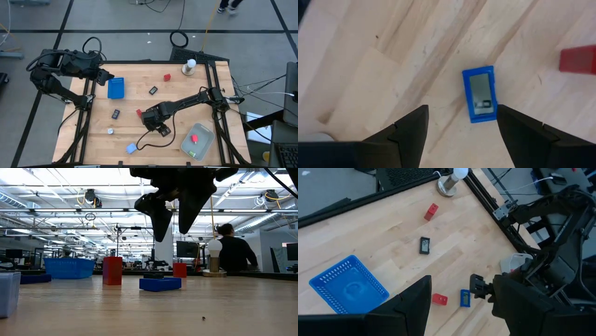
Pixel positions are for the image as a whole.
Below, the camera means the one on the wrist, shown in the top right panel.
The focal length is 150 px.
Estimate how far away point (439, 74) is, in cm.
17.8
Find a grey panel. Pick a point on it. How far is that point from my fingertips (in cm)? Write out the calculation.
Where the fingertips would meet: at (462, 110), depth ~ 10.9 cm
Grey panel: at (480, 100), depth ~ 17.3 cm
Forward = object depth - fingertip depth = 17.3 - 10.9 = 6.4 cm
Right of the fingertips ~ 2.9 cm
Down from the fingertips ~ 0.0 cm
Total distance = sqrt(forward**2 + right**2 + down**2) = sqrt(6.4**2 + 2.9**2 + 0.0**2) = 7.0 cm
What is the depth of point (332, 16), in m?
0.18
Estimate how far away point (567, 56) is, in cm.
15.5
